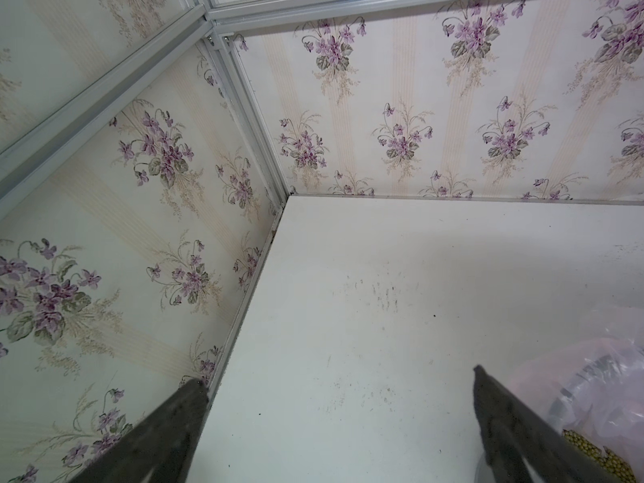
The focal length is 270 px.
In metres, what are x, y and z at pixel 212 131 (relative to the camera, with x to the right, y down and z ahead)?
(-0.203, -0.193, 0.523)

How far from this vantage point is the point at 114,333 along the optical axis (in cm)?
38.1

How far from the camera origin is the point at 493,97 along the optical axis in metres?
0.47

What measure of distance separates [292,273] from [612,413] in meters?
0.50

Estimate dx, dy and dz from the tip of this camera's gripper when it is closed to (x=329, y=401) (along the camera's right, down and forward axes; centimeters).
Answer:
(0.6, 19.2, 34.6)

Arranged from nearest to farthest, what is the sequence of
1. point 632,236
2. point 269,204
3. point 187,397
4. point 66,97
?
point 187,397, point 66,97, point 632,236, point 269,204

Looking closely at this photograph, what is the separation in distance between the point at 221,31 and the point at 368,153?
0.35 m

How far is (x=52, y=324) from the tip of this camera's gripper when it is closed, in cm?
37.3

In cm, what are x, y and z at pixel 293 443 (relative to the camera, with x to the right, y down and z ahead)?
(-4.2, 28.9, 42.2)

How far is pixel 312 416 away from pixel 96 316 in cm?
32.6

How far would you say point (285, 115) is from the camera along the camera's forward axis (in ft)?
1.96

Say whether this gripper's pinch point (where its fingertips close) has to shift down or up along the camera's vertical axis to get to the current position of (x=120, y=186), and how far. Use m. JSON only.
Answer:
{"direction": "up", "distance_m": 0.117}

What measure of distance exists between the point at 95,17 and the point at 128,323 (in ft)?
1.17

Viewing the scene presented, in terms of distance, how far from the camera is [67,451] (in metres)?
0.34

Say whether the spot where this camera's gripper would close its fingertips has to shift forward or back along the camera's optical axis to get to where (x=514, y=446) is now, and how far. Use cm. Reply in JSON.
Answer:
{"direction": "back", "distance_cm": 2.4}

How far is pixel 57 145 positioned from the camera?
0.28 m

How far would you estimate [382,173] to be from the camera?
64.8cm

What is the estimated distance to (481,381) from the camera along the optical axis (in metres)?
0.09

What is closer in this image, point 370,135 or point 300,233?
point 370,135

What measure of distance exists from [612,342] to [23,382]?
52.0 centimetres

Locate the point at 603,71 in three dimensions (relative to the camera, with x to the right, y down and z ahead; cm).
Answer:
(45.4, -25.6, 40.1)

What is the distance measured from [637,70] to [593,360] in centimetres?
50.2

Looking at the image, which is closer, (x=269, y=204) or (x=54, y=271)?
(x=54, y=271)

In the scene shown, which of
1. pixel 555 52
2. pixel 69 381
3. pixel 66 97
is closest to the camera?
pixel 66 97

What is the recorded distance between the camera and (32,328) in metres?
0.30

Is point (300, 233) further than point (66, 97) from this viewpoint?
Yes

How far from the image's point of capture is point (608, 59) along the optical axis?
0.39 metres
